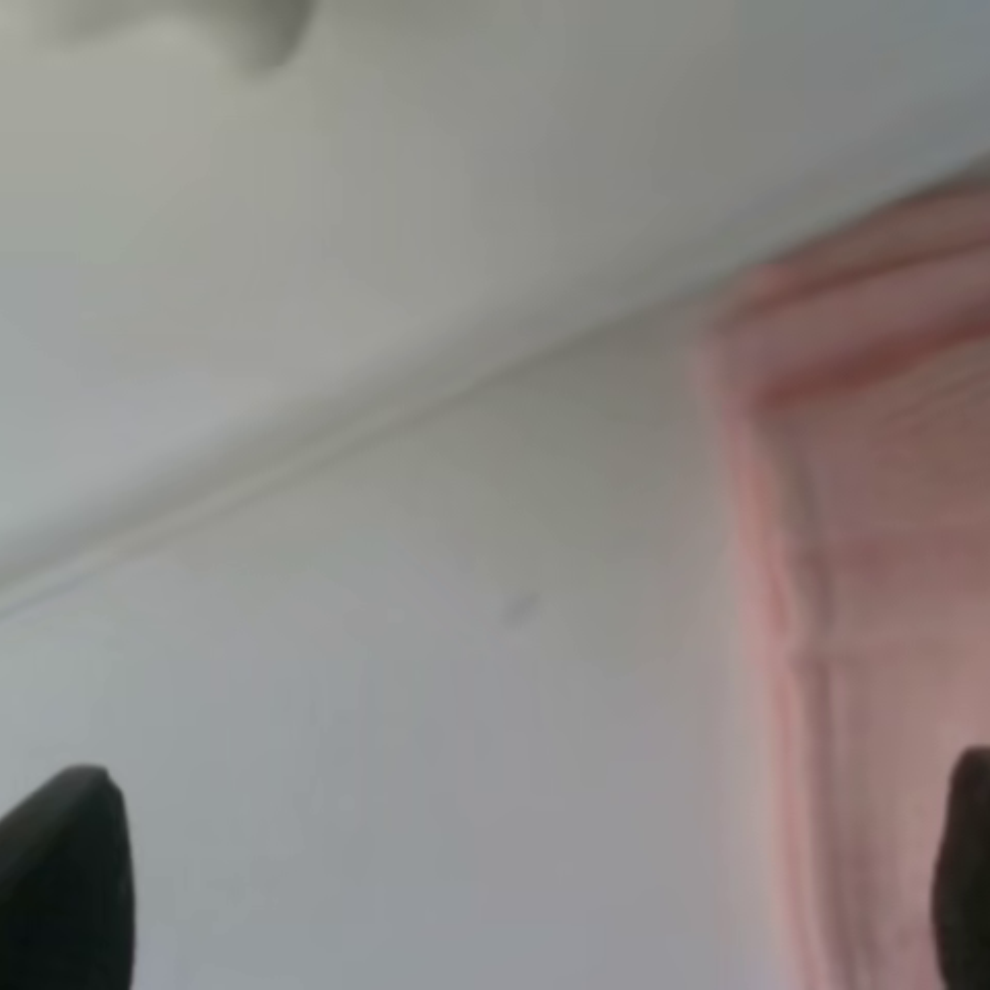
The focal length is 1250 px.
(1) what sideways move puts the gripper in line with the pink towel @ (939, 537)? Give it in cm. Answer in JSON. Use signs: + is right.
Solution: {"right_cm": 7}
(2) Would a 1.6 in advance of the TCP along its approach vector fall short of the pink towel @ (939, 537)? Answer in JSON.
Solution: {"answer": true}
